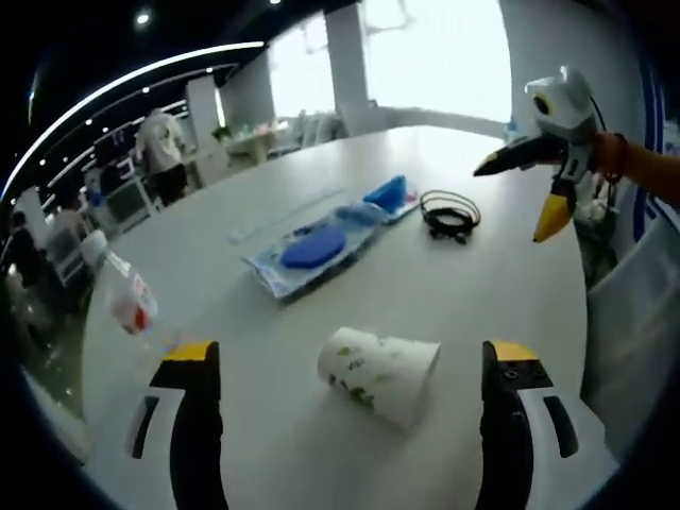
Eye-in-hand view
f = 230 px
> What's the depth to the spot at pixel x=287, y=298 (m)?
About 0.269 meters from the camera.
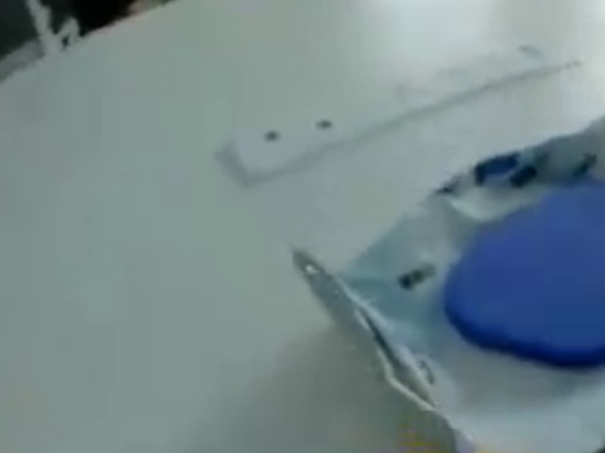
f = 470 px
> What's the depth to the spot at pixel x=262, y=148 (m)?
About 0.289 meters from the camera.
